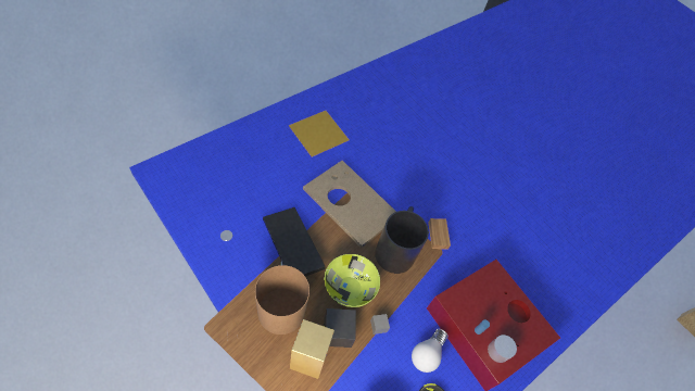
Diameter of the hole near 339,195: 5.2cm
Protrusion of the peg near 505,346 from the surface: 3.2cm
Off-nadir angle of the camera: 33 deg
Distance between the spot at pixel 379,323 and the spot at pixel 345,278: 11.6cm
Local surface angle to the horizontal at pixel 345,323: 0 deg
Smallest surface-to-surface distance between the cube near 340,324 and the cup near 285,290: 3.6cm
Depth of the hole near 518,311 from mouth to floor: 1.9cm
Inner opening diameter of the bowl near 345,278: 10.6cm
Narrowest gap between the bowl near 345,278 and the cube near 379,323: 2.6cm
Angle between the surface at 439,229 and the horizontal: 0 deg
